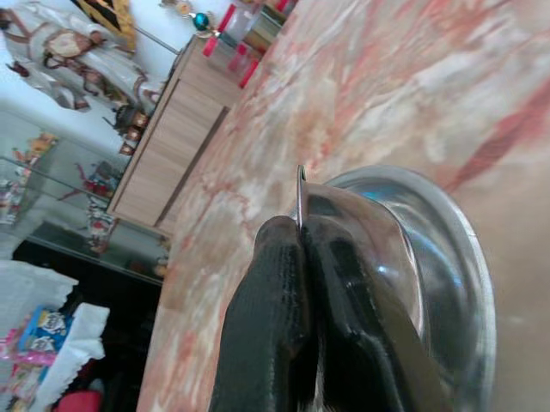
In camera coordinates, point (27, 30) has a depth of 129.2 centimeters.
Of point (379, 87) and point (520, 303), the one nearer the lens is point (520, 303).
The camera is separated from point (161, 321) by 61.2 centimeters.
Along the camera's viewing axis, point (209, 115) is 111.2 centimeters out.
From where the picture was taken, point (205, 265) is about 53.0 centimeters away.
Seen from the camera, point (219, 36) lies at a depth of 142.3 centimeters.
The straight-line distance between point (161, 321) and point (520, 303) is 58.8 centimeters.
